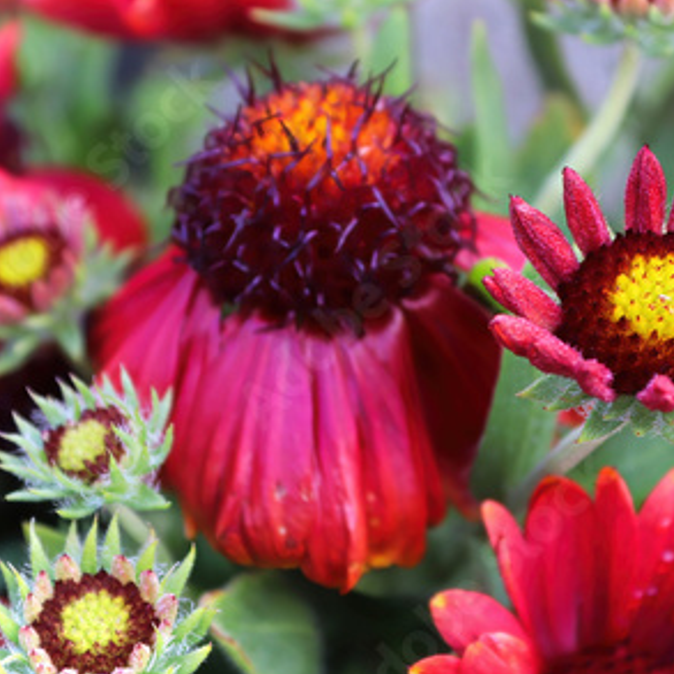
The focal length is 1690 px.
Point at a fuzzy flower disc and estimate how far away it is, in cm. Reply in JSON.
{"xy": [320, 203], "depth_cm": 16.8}
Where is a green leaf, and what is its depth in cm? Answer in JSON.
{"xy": [488, 118], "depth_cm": 21.8}
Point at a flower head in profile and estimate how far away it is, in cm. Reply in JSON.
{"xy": [316, 330], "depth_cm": 17.0}
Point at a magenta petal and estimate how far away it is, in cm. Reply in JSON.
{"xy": [454, 378], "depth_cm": 17.5}
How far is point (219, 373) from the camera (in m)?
0.172
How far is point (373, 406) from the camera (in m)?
0.168
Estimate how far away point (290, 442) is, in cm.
16.6
